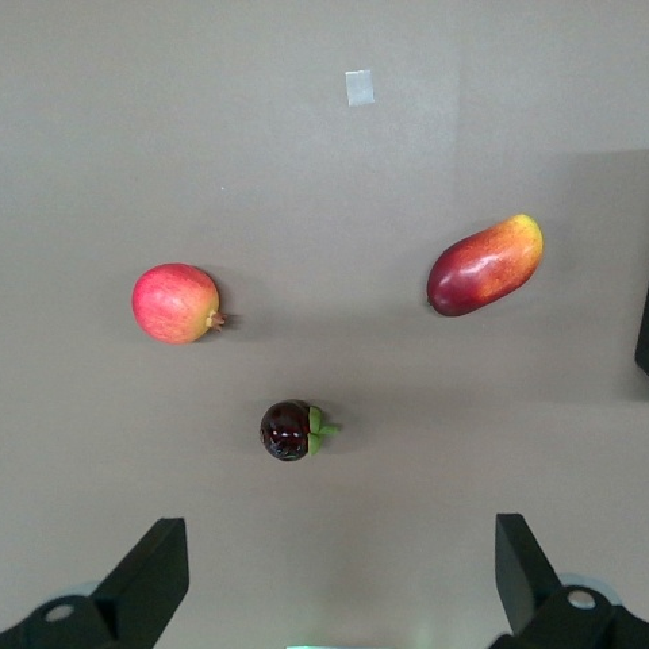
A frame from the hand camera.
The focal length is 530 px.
Does the TCP fall short of the dark mangosteen seen at column 288, row 429 after 20 cm along its heading? Reply YES or NO. Answer: YES
Where is the oblong red-yellow mango seen at column 484, row 265 relative to my fingertips, in my own frame (cm)? Number only. Positive means left and up and forward. Answer: -10.6, +9.3, +31.5
How far do I need to slide sideways to line up with the small crown seen at column 176, row 303 (cm)? Number only. Use signs: + is left. Answer: +17.3
is the dark mangosteen seen at column 288, row 429 more right than the gripper fingers
Reply YES or NO. Answer: NO
how far ahead along the gripper direction is the small crown seen at column 176, row 303
In cm, please. Number only. Answer: 31.8
State the up/down offset of the small crown seen at column 176, row 303 from the gripper's pointing line in the tool frame. In cm, please. Number only. Positive means up. Answer: +5.9
